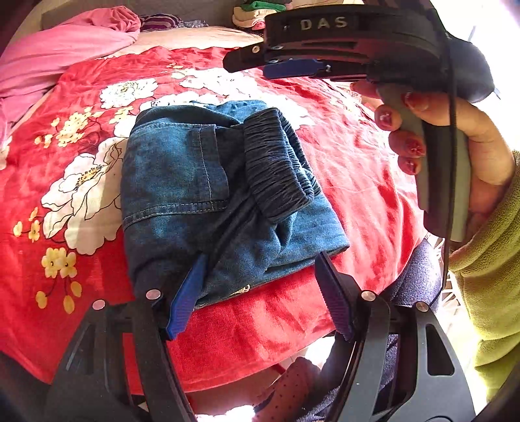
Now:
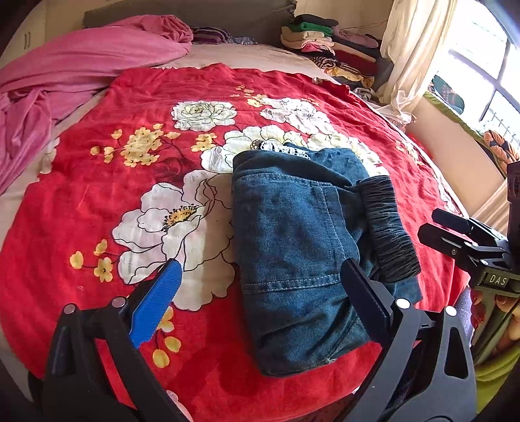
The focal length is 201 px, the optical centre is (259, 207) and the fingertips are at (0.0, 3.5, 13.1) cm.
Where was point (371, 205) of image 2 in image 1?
[250, 137]
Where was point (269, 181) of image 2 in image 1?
[152, 130]
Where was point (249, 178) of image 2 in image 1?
[137, 131]
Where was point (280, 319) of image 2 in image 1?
[143, 249]
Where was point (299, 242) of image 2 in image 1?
[163, 173]
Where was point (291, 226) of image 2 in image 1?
[158, 161]
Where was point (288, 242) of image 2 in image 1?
[153, 175]
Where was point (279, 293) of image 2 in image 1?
[141, 222]
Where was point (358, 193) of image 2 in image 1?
[241, 129]
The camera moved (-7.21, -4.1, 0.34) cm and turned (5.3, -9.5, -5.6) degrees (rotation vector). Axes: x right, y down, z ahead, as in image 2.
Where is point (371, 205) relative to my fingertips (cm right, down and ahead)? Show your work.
Match in image 1: (250, 137)
Lens distortion: too large to triangulate
Depth ≈ 15.4 cm
Right of the camera ≈ 9.6 cm
Down from the camera ≈ -0.1 cm
Offset = (right, down, depth) − fingertips = (9.6, -0.1, 15.4) − (0.0, 3.5, 13.1) = (9.6, -3.6, 2.3) cm
Between the fingers? no
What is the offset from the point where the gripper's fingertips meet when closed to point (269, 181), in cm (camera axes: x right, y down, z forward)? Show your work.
Match in image 1: (152, 130)
Lens distortion: too large to triangulate
Depth ≈ 17.1 cm
Right of the camera = (x − centre x) × depth ÷ focal length = (269 − 259) × 17.1 ÷ 201 = 0.9 cm
Down from the camera = (y − centre y) × depth ÷ focal length = (181 − 207) × 17.1 ÷ 201 = -2.2 cm
Offset = (right, down, depth) − fingertips = (0.9, -2.2, 17.1) − (0.0, 3.5, 13.1) = (0.9, -5.7, 4.0) cm
Between the fingers? no
